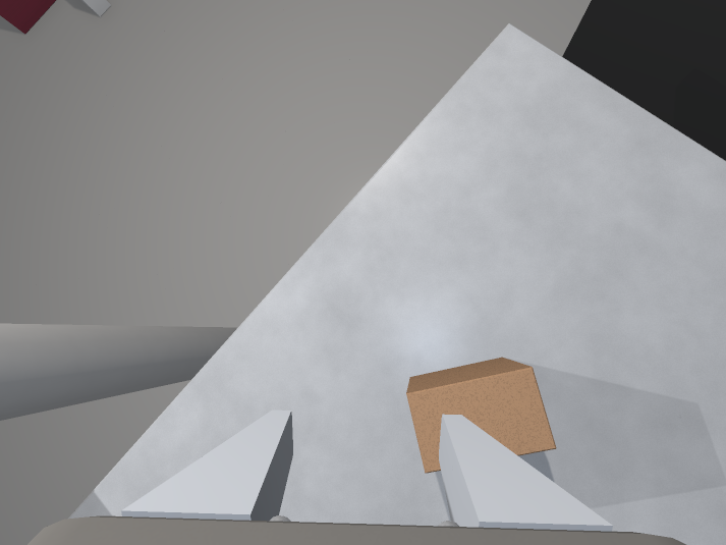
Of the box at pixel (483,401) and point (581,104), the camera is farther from point (581,104).
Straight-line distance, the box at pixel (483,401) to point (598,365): 122 millimetres.
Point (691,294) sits 273 millimetres from the camera.
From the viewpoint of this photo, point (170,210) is 1313 millimetres away.
